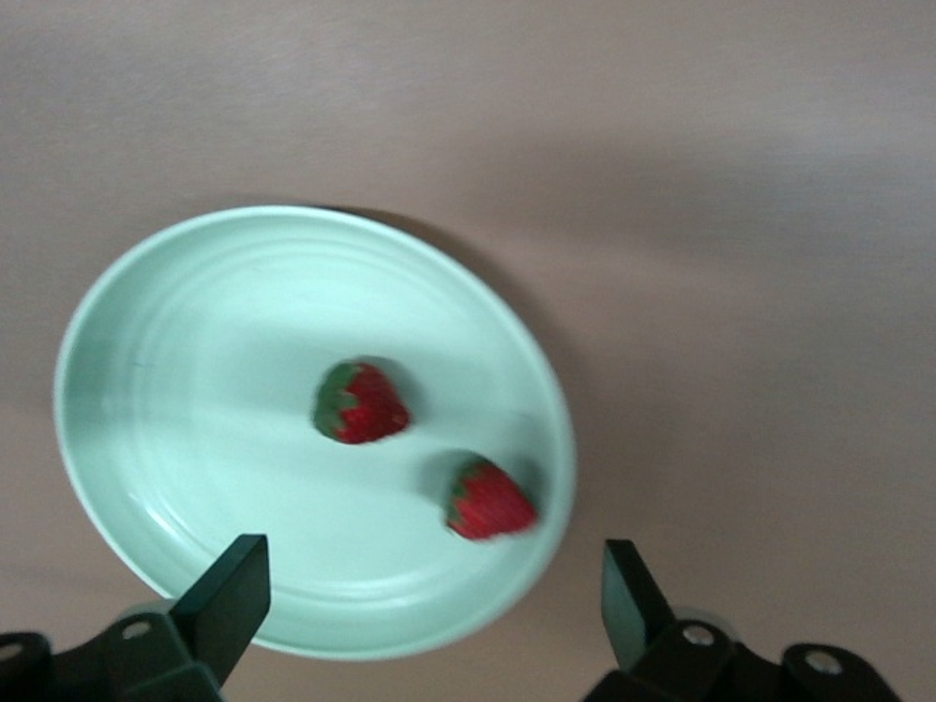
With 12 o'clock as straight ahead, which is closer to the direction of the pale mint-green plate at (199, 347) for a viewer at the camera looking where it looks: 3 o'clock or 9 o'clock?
9 o'clock
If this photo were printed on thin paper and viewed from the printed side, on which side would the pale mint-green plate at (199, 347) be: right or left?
Left
